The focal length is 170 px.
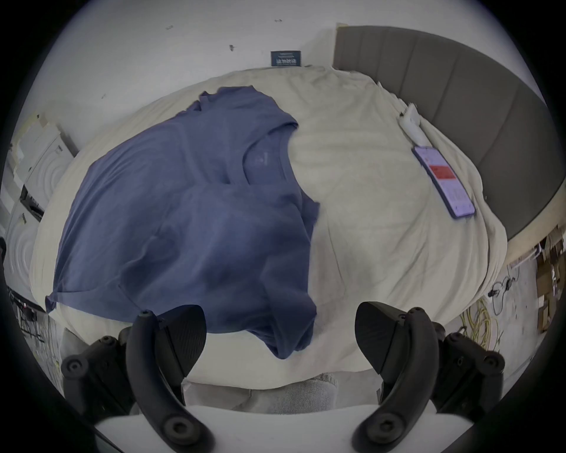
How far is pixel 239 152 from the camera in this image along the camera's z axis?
235 mm

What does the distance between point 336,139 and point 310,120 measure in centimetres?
7.2

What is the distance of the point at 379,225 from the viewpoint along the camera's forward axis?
0.558 ft

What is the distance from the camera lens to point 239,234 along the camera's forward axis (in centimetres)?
16.0

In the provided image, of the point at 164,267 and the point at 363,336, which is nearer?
the point at 363,336

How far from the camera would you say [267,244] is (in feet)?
0.522

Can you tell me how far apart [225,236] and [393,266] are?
0.577 ft

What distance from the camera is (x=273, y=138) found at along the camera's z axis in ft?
0.809

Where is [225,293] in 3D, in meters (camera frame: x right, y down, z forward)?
(-0.066, 0.075, 0.173)

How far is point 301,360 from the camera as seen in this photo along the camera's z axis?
116 millimetres

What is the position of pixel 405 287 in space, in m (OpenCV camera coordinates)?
(0.126, 0.063, 0.135)

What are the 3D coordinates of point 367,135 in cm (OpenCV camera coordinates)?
(15.1, -16.4, 24.9)

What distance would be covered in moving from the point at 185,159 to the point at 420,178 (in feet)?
1.285

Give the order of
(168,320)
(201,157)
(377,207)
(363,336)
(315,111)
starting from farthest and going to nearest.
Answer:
(315,111) → (201,157) → (377,207) → (363,336) → (168,320)

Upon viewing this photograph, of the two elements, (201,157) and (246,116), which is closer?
(201,157)

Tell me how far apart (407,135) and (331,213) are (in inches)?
11.43

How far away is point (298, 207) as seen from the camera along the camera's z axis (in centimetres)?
18.0

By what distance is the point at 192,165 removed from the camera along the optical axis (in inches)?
9.05

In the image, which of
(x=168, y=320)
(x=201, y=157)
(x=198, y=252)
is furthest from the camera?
(x=201, y=157)

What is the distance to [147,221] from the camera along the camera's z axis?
18.6 cm

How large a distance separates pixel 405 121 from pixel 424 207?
0.230m

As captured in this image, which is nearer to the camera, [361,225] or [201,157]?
[361,225]

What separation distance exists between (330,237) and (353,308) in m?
0.074
